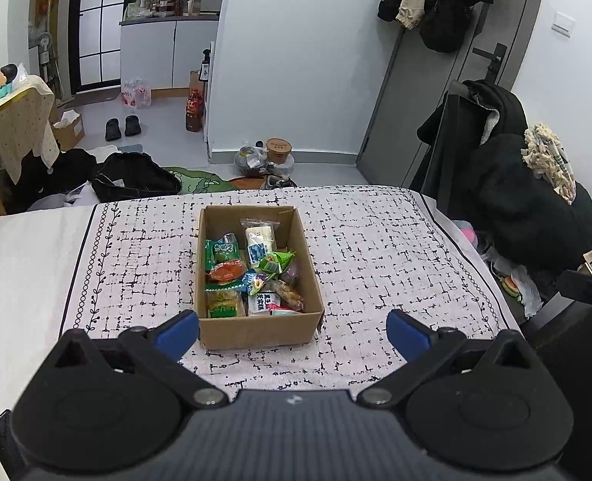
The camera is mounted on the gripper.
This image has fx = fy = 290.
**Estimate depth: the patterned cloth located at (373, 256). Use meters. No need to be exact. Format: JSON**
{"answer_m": 0.56}

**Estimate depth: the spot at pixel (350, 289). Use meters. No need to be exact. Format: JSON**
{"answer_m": 0.49}

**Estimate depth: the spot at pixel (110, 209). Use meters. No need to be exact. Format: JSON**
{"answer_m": 0.51}

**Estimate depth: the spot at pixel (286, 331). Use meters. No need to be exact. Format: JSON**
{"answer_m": 0.35}

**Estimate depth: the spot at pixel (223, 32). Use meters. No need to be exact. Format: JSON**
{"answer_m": 1.05}

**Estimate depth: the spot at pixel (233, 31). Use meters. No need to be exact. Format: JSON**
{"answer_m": 1.06}

